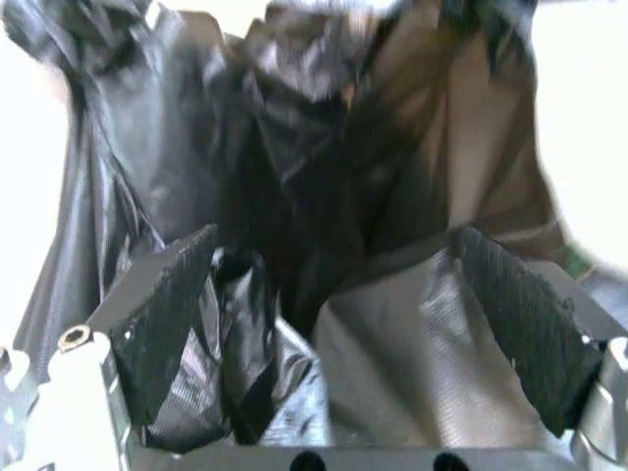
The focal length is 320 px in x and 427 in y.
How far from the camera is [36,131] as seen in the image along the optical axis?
0.212 m

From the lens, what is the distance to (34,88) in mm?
207

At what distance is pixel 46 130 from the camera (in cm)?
21.5

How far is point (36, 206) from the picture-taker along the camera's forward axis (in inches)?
8.57

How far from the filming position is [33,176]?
215mm

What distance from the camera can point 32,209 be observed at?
0.710ft

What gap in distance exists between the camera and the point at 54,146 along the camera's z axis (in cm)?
21.9

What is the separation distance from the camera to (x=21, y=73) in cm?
20.2
